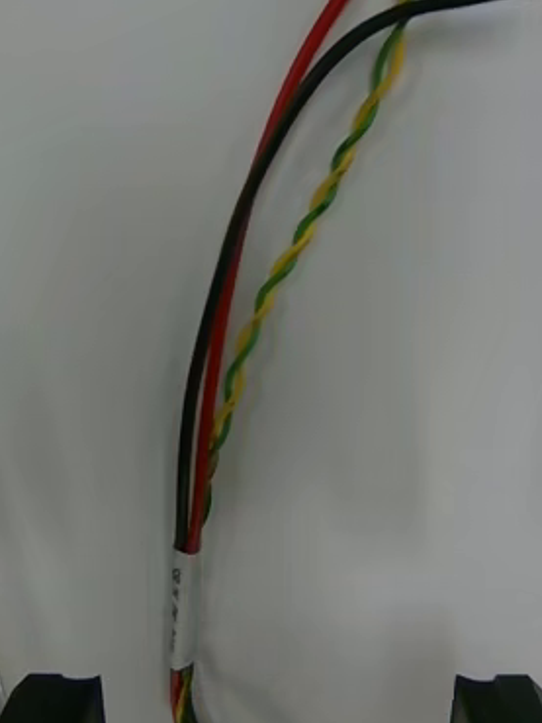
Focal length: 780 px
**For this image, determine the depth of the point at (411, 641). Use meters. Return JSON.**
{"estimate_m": 0.131}

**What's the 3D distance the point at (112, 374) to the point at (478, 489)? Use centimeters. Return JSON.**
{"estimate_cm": 5.8}

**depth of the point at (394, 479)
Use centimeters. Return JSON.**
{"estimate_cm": 12.0}

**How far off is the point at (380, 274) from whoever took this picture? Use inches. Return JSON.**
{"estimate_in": 4.3}

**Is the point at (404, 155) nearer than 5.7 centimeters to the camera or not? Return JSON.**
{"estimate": false}

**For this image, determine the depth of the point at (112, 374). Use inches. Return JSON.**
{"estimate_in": 4.5}

